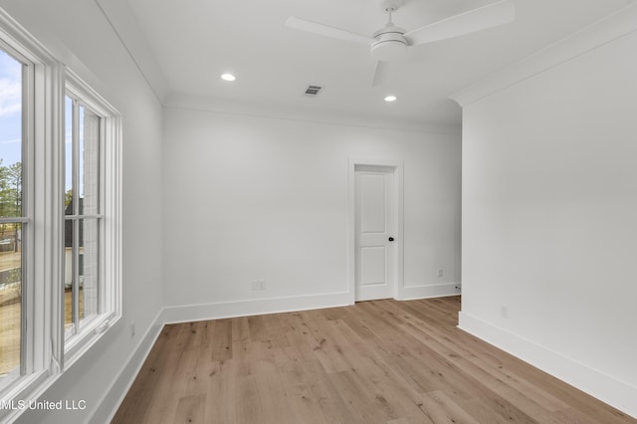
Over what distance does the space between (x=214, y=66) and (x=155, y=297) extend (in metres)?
2.38

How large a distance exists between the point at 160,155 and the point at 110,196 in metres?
1.49

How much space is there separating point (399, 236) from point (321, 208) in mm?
1253

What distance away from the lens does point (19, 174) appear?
1.17m

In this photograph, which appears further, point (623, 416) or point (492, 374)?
point (492, 374)

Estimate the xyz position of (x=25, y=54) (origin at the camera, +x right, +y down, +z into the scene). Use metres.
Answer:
(-1.15, -0.62, 1.15)

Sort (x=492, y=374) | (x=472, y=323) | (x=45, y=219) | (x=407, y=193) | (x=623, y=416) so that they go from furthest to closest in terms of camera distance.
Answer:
(x=407, y=193), (x=472, y=323), (x=492, y=374), (x=623, y=416), (x=45, y=219)

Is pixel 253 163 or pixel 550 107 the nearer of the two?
pixel 550 107

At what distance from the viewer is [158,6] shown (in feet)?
6.31

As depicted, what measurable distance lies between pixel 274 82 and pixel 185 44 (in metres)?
0.91

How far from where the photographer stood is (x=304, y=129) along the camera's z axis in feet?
12.9

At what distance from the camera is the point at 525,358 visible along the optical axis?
2594 millimetres

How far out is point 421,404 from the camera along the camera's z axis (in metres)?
1.99

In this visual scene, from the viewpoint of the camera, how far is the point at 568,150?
2303 mm

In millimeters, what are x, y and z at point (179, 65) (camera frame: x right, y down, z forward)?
(-1277, -1350, 2699)

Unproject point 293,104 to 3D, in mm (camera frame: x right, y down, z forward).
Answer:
(-315, -1338, 3639)

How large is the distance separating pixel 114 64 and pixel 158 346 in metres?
2.44

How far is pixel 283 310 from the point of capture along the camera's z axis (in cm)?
380

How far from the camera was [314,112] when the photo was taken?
3.91 meters

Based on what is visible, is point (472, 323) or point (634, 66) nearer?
point (634, 66)

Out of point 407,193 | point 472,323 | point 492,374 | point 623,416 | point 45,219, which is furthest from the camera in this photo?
point 407,193

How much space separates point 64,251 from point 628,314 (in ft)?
10.8

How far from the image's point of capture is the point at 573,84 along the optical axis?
227 cm
